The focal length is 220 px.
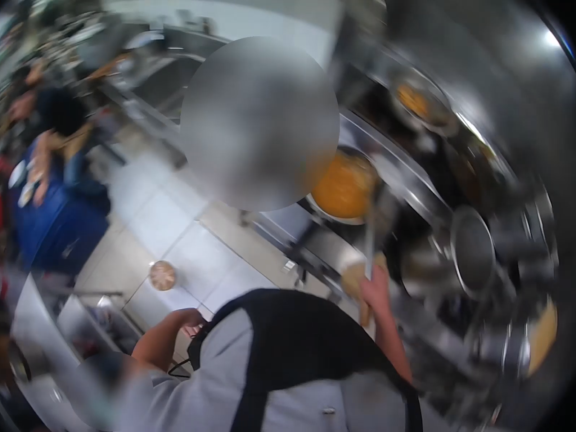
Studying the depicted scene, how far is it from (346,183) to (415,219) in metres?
0.341

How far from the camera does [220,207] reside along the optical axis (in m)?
1.443

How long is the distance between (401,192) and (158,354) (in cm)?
96.4

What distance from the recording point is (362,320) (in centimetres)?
49.7

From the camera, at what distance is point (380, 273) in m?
0.543

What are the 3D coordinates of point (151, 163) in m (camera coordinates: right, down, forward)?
(-1.049, -0.411, 1.447)

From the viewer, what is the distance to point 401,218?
0.807 m

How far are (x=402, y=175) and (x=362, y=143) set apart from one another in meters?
0.216

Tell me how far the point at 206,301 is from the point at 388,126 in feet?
4.513

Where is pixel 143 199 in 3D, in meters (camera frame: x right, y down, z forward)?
(-1.096, -0.129, 1.425)

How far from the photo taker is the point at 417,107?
70.0cm

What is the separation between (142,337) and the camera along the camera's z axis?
0.353 m

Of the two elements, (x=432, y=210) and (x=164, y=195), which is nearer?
(x=432, y=210)

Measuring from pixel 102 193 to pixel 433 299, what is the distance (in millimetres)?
2227

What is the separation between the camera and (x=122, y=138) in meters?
1.372

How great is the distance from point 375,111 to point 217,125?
2.486ft

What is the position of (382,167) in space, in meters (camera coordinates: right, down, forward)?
(0.403, -0.202, 0.865)

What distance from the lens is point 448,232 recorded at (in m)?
0.523

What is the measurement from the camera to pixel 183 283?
124.8 centimetres
